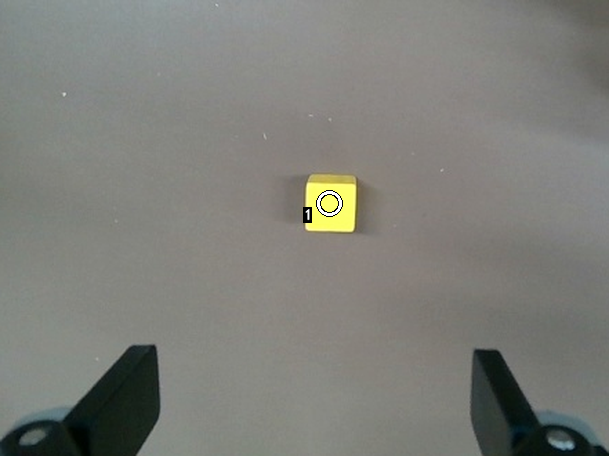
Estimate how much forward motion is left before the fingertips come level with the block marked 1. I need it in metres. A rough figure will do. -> For the fingertips to be even with the block marked 1, the arm must advance 0.37 metres.
